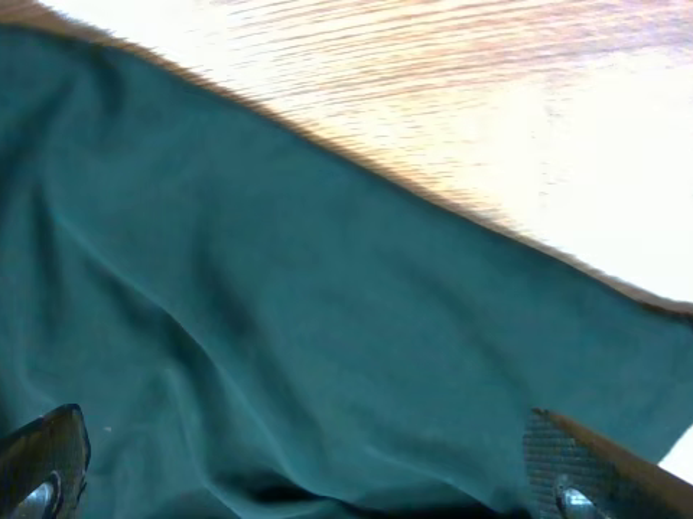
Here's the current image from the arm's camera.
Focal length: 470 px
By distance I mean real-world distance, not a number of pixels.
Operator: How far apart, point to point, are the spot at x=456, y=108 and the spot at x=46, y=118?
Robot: 0.181 m
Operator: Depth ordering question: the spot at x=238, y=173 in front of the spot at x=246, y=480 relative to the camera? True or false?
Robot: true
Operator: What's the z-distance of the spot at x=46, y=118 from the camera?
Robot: 0.203 m
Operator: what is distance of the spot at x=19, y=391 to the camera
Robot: 0.251 m
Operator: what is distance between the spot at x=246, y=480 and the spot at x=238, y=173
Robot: 0.174 m
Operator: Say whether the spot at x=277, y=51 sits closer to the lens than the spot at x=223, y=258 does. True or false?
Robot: true
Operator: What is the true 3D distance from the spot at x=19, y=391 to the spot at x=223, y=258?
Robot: 0.150 m
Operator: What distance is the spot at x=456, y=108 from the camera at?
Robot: 0.193 m
